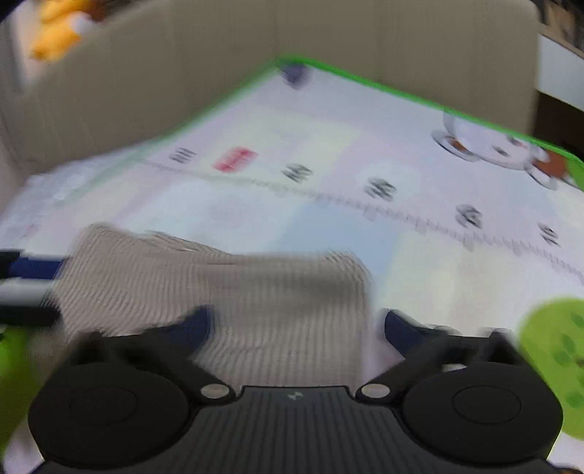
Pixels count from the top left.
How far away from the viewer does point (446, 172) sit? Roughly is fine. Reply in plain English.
Point (446, 172) has a depth from the camera of 0.29 meters.
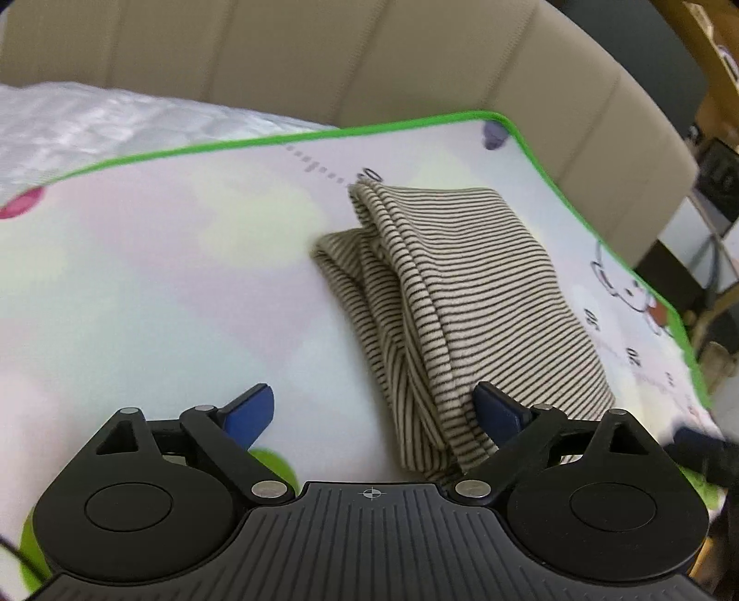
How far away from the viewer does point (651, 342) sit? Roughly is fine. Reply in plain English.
Point (651, 342) has a depth from the camera of 0.41 meters.
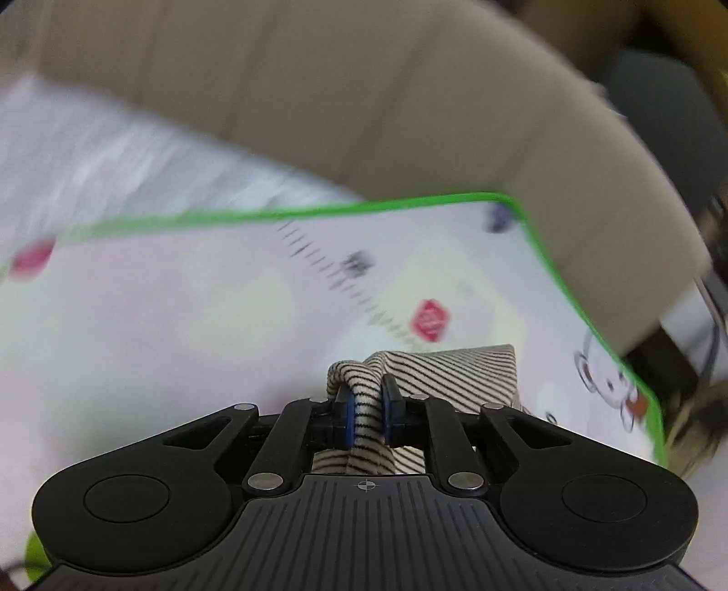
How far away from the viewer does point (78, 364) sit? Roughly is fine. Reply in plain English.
Point (78, 364) has a depth from the camera of 0.16 meters.
